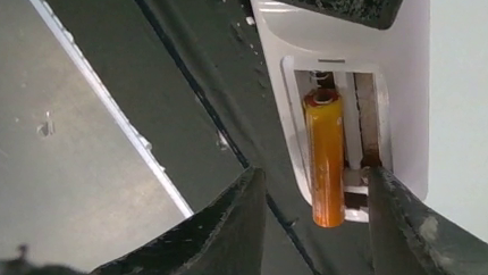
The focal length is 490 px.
Query: Work out how far the gripper fingertips are from the small orange cylindrical battery located at 322,102.
Result: ~2.7 cm.
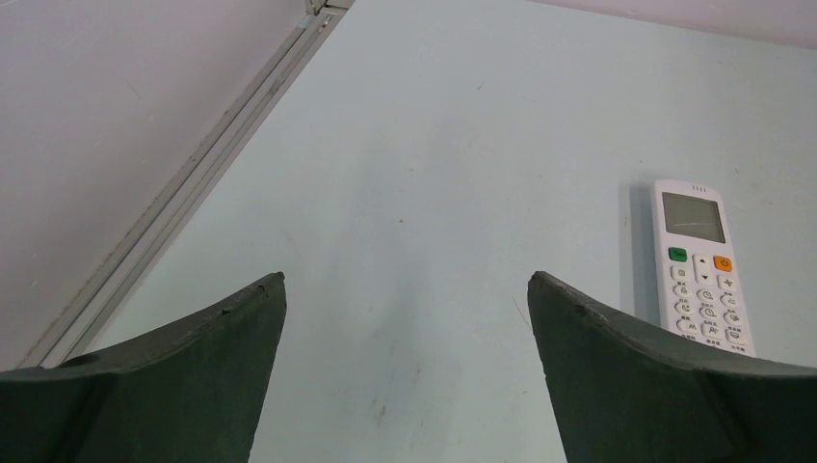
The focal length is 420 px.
Query: Work out how far the gripper fingertips are from the white remote control located at 696,265.
Result: ~20.4 cm.
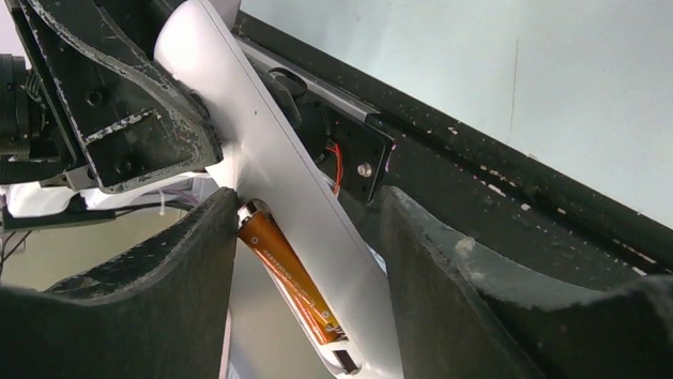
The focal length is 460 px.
Query: Work out how far the gripper fingertips are from the orange battery located at 261,235.
Result: ~1.9 cm.
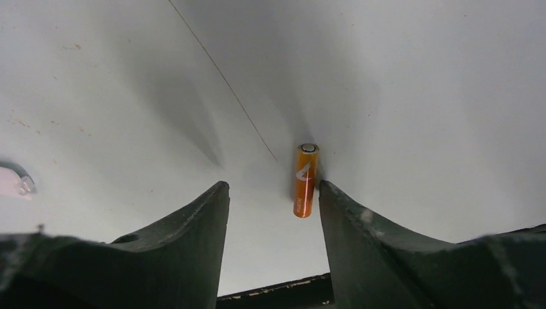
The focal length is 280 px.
Query: Work out how far the gripper fingertips are from the orange battery located at 308,149.
Result: ~2.9 cm.
